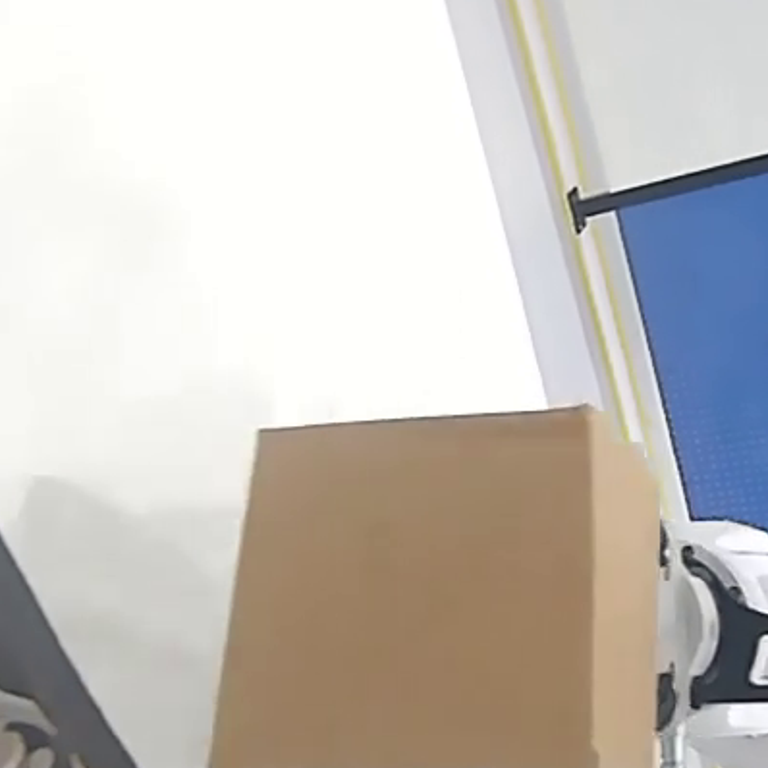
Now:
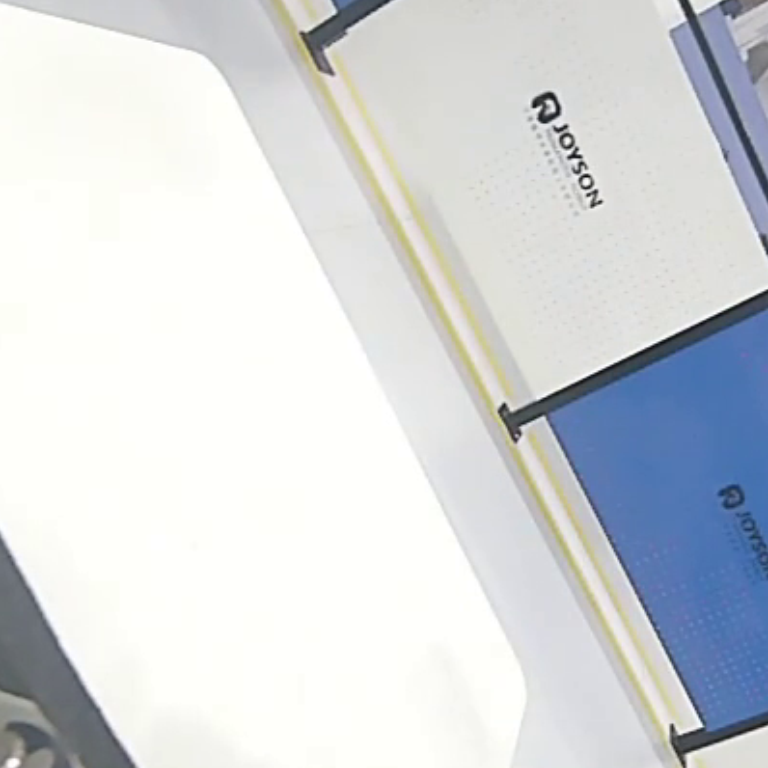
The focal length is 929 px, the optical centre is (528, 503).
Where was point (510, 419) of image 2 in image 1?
[578, 207]
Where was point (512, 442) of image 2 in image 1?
[575, 234]
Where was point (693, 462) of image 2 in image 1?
[751, 292]
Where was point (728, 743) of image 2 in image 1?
hidden
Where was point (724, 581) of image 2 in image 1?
[751, 420]
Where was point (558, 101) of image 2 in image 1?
out of view
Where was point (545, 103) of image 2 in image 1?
out of view
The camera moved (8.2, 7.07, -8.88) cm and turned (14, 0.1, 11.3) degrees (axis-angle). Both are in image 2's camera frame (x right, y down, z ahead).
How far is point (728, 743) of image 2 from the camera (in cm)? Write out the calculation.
Match in image 1: hidden, so can't triangulate
Depth by eye ≈ 361.3 cm
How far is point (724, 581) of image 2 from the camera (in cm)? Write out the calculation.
Match in image 1: (751, 420)
Lens distortion: small
With the camera's turn undone = (751, 420) rotated by (-14, -0.1, -11.3) degrees = (752, 604)
Parallax in x = 752 - 724 = 28 px
Pixels from centre = 752 - 528 = 224 px
Depth = (focal length × move right - pixels from centre × move ahead) / parallax = (929 × 8.2 - 224 × (-8.88)) / 28 = (7617.8 - (-1989.12)) / 28 = 9606.92 / 28 = 343.1 cm
